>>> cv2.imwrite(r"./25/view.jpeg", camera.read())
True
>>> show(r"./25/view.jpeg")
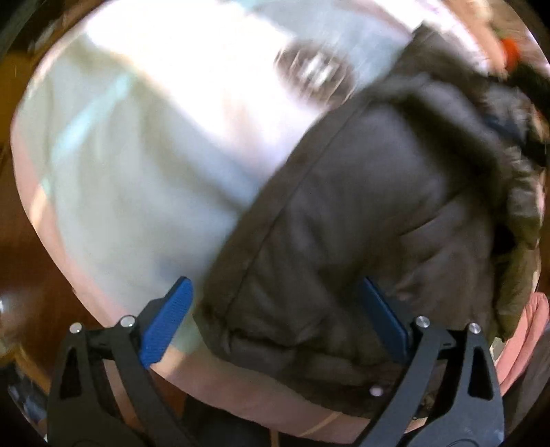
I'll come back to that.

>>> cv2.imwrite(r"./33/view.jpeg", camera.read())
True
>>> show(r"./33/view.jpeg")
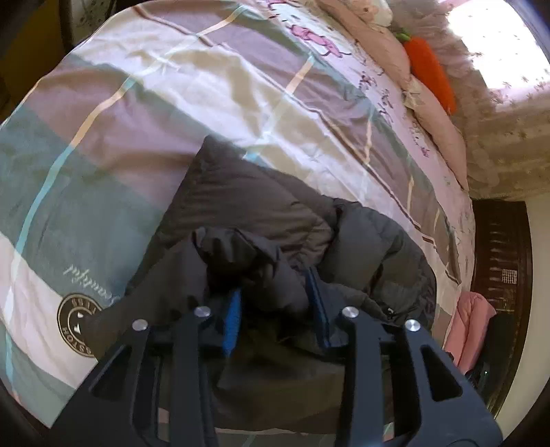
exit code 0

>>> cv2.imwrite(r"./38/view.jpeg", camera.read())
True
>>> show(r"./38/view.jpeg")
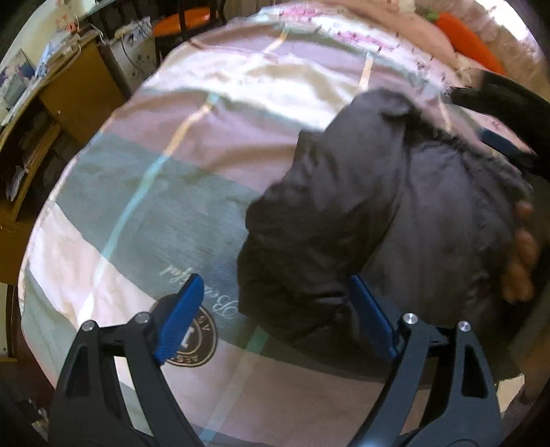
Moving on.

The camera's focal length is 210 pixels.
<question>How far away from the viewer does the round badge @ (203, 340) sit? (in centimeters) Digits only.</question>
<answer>17.5</answer>
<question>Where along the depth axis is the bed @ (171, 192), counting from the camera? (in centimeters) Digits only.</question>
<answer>22.3</answer>
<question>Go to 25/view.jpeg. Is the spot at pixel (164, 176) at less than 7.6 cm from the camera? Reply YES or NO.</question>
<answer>NO</answer>
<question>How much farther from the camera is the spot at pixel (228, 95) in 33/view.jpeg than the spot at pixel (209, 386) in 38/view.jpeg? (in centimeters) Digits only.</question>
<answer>8.9</answer>
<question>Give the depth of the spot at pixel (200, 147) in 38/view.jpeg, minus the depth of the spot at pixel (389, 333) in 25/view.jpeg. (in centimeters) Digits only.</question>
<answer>16.9</answer>
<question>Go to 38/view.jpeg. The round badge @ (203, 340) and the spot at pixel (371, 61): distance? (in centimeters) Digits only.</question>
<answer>60.8</answer>
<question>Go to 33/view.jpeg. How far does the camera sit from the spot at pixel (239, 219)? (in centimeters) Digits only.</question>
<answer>16.6</answer>
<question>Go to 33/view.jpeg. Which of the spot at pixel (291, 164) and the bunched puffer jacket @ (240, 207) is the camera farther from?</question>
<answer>spot at pixel (291, 164)</answer>
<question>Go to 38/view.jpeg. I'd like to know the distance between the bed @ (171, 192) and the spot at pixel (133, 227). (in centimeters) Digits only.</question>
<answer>6.3</answer>
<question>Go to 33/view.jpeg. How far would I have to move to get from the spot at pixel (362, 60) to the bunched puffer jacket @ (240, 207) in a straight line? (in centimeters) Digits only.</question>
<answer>70.6</answer>
